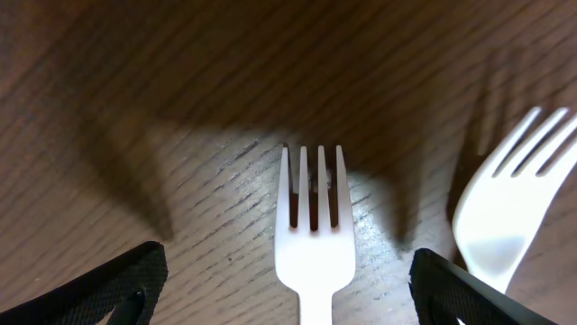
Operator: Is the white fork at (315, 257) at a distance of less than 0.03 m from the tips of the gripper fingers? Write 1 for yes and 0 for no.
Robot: 1
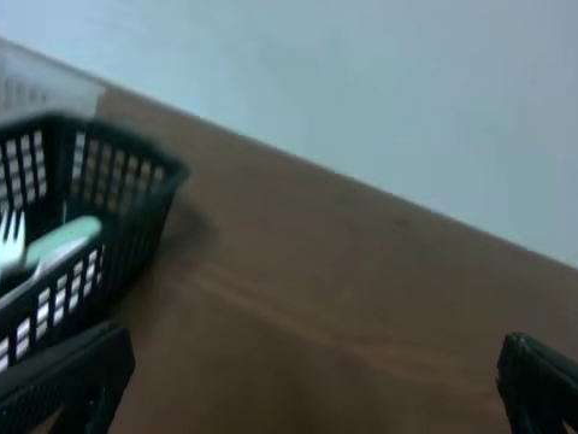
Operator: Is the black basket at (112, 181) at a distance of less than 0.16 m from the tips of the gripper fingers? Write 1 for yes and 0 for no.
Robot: 0
